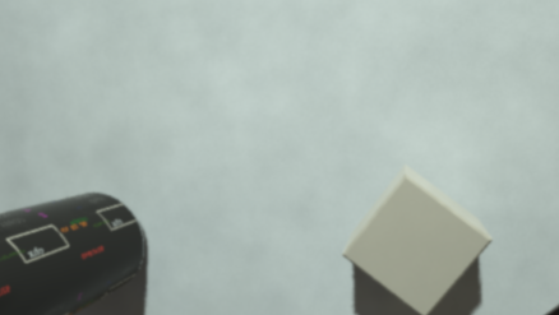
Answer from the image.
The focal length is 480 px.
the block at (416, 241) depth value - 182 mm.
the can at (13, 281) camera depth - 174 mm.
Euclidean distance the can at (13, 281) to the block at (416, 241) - 146 mm.
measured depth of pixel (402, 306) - 226 mm.
